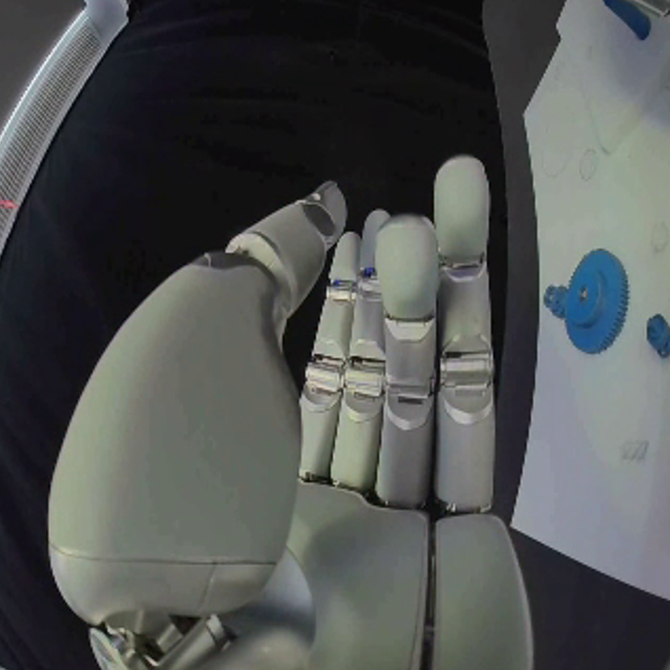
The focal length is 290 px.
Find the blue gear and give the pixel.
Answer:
(593, 300)

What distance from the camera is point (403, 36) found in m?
0.789

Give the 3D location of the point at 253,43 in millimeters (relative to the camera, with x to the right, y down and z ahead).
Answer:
(-263, -884, 819)

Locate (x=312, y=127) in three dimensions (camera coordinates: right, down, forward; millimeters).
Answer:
(-46, -462, 711)

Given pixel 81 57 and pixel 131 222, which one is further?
pixel 81 57

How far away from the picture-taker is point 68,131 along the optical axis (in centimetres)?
83.6

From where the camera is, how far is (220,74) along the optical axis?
0.793 m

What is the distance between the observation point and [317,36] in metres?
0.804

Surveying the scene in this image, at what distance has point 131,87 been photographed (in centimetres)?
84.3

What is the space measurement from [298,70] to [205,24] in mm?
643

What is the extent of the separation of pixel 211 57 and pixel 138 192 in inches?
21.52

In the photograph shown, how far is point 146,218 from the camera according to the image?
681 millimetres

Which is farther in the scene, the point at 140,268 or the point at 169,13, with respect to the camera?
the point at 169,13

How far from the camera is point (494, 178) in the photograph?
661 millimetres

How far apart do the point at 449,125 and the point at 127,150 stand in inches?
42.32

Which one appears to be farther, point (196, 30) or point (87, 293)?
point (196, 30)

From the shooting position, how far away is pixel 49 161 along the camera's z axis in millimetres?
805

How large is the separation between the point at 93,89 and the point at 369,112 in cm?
144.5
